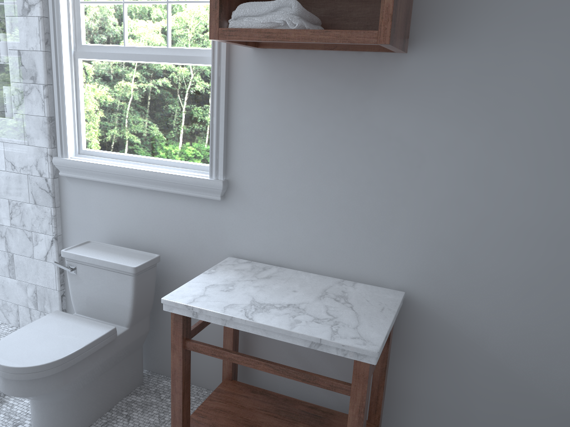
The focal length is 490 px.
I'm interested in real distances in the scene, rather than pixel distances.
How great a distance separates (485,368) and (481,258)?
1.54ft

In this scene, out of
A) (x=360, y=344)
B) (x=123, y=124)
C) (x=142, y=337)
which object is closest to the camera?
(x=360, y=344)

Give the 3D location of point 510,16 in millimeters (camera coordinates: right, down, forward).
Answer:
(780, -682, 1706)

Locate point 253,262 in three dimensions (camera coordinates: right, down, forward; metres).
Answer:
(-0.15, 0.23, 2.29)

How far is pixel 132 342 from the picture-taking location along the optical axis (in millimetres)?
2391

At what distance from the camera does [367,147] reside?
199 cm

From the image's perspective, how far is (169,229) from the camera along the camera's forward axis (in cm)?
246

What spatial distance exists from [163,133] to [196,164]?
479 inches

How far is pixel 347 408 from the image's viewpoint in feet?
7.52

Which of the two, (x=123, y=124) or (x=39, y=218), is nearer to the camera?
(x=39, y=218)

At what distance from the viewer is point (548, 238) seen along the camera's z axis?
71.4 inches

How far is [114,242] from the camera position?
2.61m

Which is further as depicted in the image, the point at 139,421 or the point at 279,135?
the point at 139,421

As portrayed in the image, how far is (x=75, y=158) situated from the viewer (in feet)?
8.44

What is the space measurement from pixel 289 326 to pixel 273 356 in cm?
75

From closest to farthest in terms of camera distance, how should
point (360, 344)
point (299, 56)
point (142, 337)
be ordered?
1. point (360, 344)
2. point (299, 56)
3. point (142, 337)

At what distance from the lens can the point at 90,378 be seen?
2190 millimetres

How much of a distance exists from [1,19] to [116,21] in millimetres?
9228

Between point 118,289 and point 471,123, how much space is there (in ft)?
5.57

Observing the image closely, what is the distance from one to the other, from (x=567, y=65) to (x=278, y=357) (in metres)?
1.71

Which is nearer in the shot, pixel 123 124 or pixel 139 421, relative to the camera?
pixel 139 421

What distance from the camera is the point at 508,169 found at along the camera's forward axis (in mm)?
1813

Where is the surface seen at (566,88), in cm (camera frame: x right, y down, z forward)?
(96, -43, 169)
